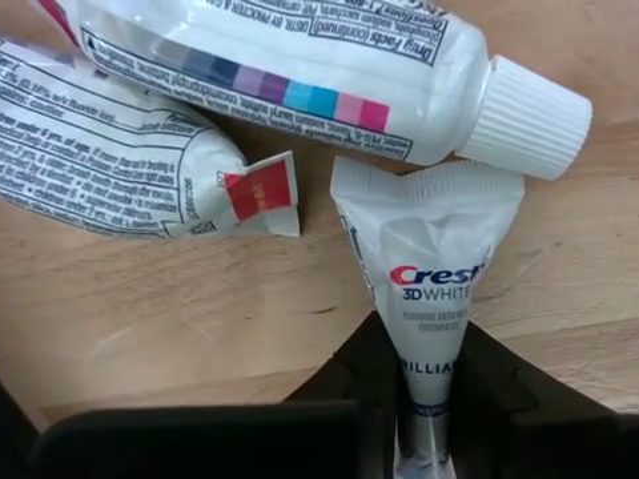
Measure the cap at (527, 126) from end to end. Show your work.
Physical size: about 1.5 cm
Opposite edges: (511, 168), (546, 79)
Apparent size = sqrt((546 - 511)^2 + (168 - 79)^2) = 96 px
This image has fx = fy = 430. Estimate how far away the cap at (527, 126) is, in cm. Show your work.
Depth = focal length * physical size / apparent size = 430 * 1.5 / 96 = 6.7 cm
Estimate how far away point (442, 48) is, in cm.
6.4
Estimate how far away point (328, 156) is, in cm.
8.9
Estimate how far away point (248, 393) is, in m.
0.12
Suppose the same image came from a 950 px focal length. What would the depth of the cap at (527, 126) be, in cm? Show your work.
Depth = focal length * physical size / apparent size = 950 * 1.5 / 96 = 14.8 cm
